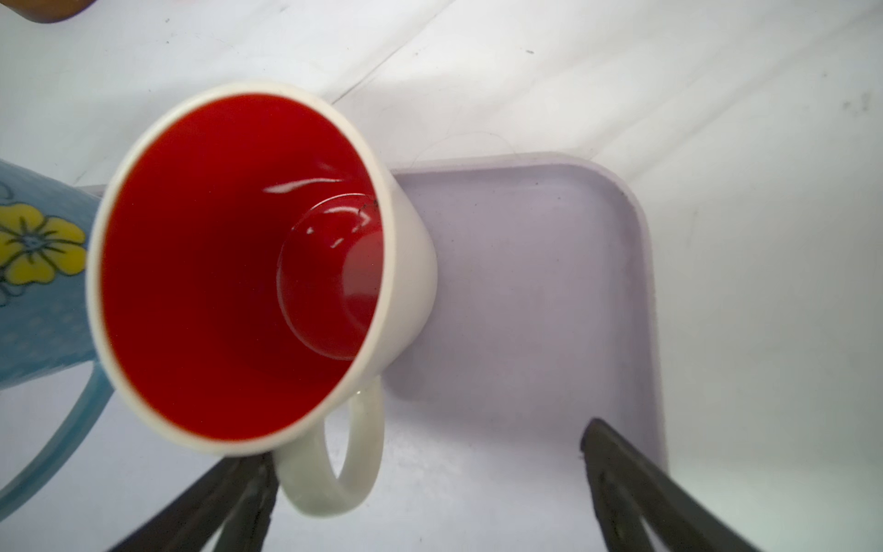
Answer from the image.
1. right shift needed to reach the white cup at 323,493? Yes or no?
no
